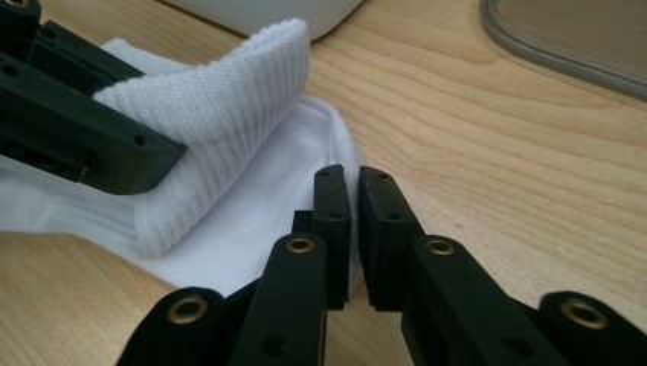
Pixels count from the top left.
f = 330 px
<question>Looking at this photo, what's the depth of the point at (209, 246) (cm)? Tell me briefly.</question>
<answer>About 10.4 centimeters.</answer>
<question>Is the distance from the camera to the point at (525, 72) smaller than the distance from the camera to the point at (86, 125)? Write 1 for yes and 0 for no.</question>
<answer>0</answer>
<question>Can you tell if the point at (234, 154) is closer to the camera than the point at (609, 75)? Write 1 for yes and 0 for no.</question>
<answer>1</answer>
